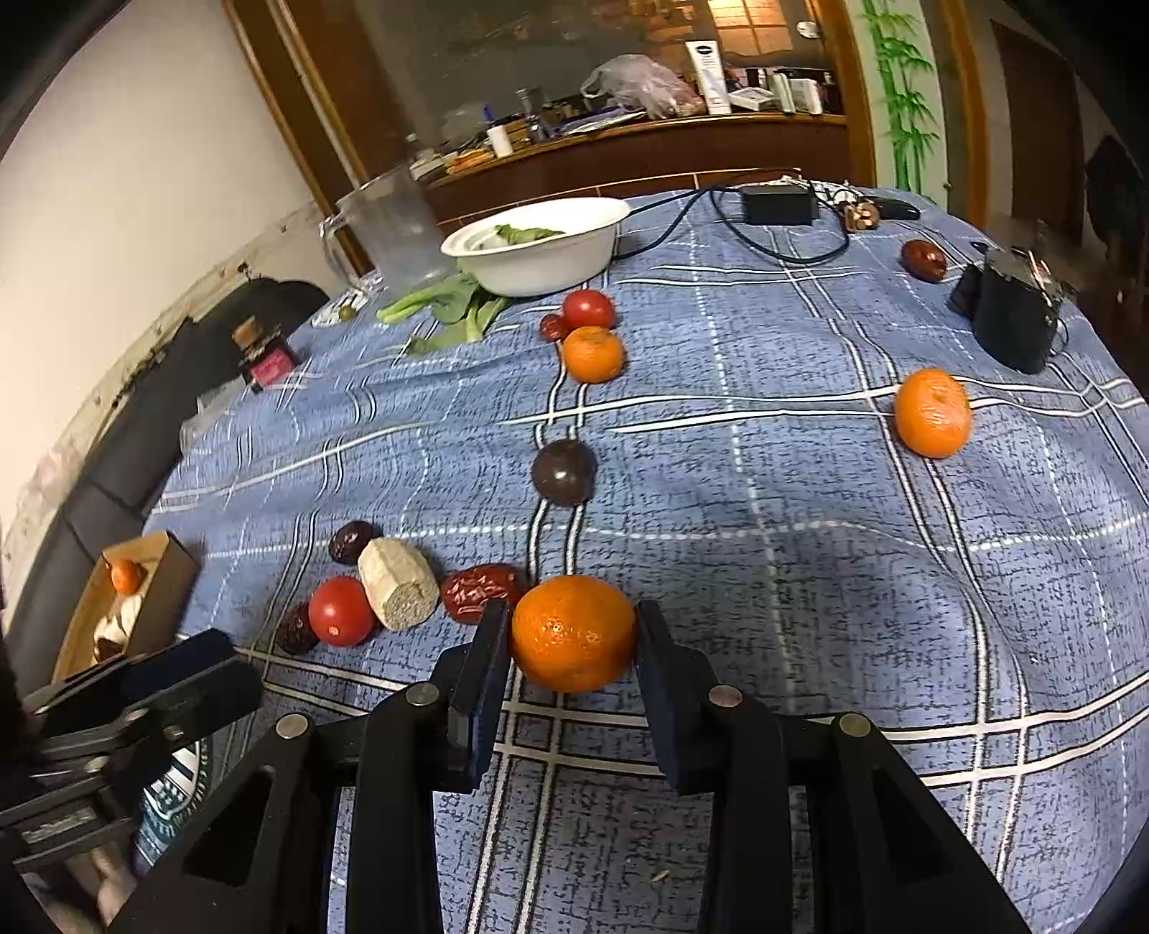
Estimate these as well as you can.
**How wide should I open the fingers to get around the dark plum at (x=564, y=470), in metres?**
To grasp the dark plum at (x=564, y=470), the gripper must open about 0.027 m.

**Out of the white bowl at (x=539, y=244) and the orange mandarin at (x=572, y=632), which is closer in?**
Of the white bowl at (x=539, y=244) and the orange mandarin at (x=572, y=632), nearest the camera position is the orange mandarin.

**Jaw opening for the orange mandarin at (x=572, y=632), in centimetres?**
To grasp the orange mandarin at (x=572, y=632), the gripper must open about 3.1 cm.

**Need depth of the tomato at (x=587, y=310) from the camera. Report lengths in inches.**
Relative to the camera, the tomato at (x=587, y=310) sits at a depth of 9.7 in.

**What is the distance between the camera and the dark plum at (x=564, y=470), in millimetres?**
The depth of the dark plum at (x=564, y=470) is 172 mm.

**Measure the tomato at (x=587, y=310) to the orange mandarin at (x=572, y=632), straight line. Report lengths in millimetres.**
The real-world distance between the tomato at (x=587, y=310) and the orange mandarin at (x=572, y=632) is approximately 205 mm.

